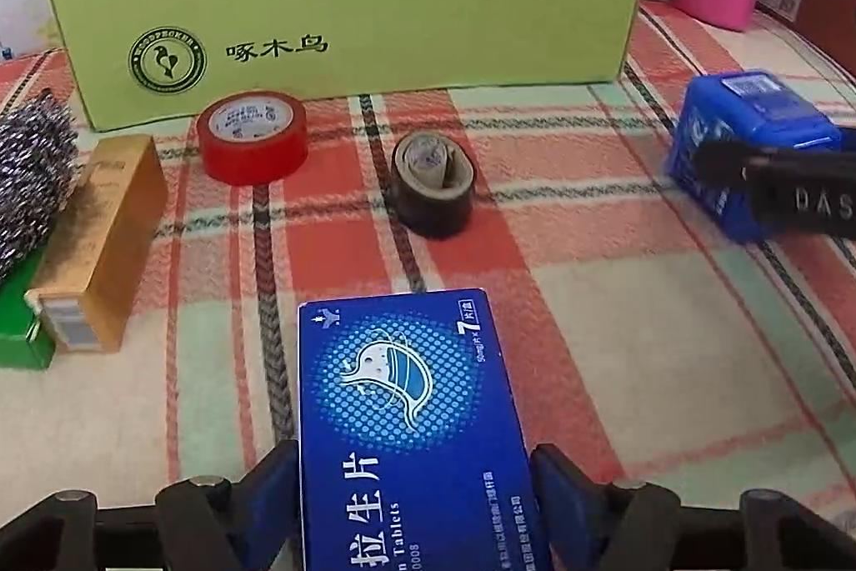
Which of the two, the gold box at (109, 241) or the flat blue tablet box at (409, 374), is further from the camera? The gold box.
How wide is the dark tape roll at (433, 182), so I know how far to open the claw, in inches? 1.3 in.
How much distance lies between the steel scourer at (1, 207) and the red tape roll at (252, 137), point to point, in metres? 0.105 m.
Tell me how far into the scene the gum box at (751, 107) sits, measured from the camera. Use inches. 8.6 in.
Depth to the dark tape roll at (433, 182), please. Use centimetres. 22.5 cm.
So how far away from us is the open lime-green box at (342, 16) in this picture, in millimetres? 257 mm.
